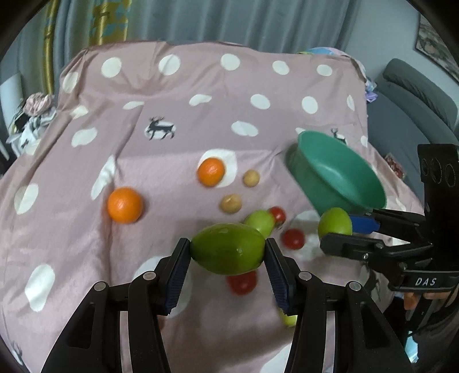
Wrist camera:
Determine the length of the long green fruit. End to end, the long green fruit spans about 4.8cm.
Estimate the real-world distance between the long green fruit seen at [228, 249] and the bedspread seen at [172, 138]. The real-world distance between the long green fruit and the bedspread is approximately 29.2cm.
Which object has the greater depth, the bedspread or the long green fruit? Seen from the camera, of the bedspread and the long green fruit the further one is the bedspread.
